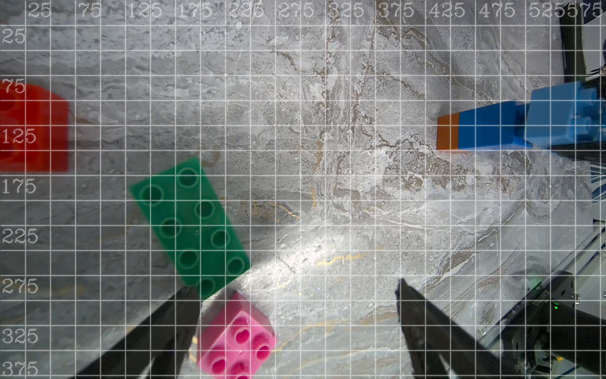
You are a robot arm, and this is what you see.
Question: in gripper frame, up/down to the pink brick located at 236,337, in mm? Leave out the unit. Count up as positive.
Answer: -33

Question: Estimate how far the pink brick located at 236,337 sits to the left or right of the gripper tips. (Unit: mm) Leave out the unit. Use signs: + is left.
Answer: +33

